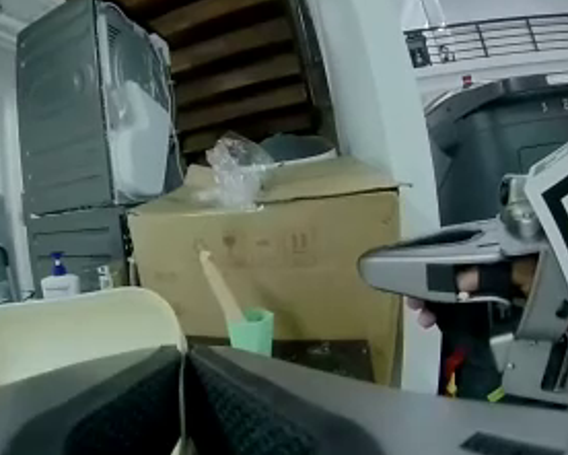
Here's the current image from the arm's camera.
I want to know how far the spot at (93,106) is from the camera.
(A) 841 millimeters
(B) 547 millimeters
A
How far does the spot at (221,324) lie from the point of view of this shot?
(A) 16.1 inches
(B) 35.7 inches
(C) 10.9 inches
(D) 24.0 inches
D
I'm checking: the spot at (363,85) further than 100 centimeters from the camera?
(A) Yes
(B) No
B
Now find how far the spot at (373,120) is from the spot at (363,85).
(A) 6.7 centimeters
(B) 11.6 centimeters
B
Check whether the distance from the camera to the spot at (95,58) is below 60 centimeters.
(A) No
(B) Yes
A
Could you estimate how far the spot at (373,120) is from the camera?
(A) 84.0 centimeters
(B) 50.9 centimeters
A
